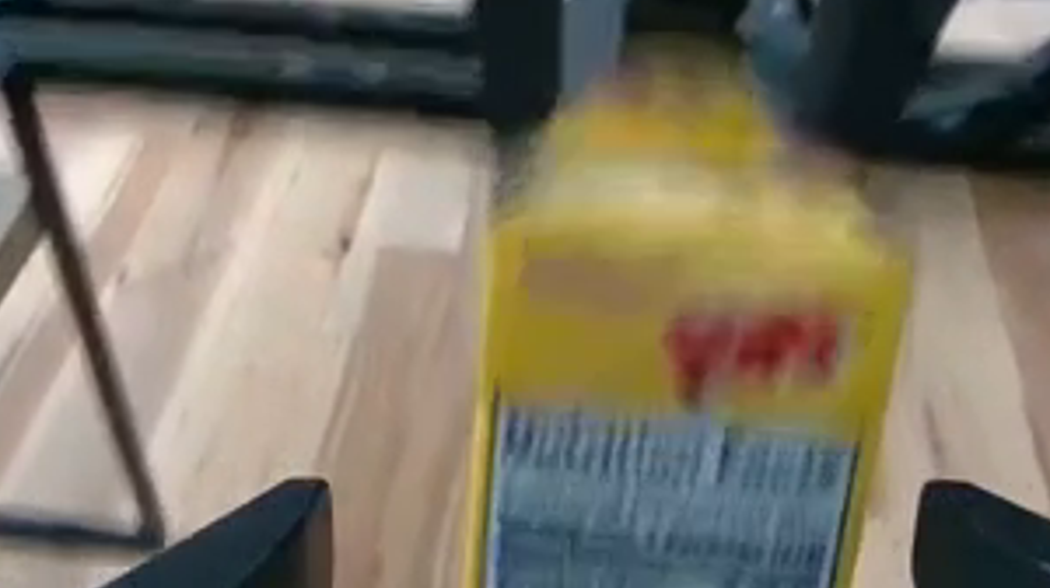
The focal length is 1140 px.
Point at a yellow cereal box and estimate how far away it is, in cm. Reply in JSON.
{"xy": [694, 274], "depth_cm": 10.9}
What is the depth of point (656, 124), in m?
0.121
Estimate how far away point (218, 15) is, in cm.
56.4
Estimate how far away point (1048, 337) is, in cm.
45.0
